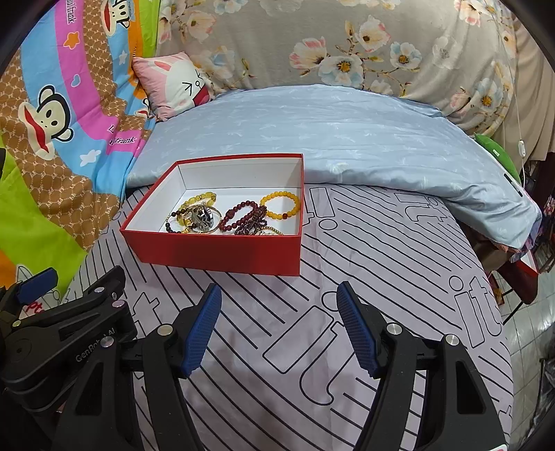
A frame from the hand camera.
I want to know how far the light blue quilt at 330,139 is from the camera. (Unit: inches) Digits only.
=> 17.6
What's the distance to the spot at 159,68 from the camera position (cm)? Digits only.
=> 59.2
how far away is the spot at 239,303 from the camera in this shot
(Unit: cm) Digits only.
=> 22.3
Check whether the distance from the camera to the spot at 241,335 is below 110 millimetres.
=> nope
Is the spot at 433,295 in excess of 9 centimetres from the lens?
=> yep
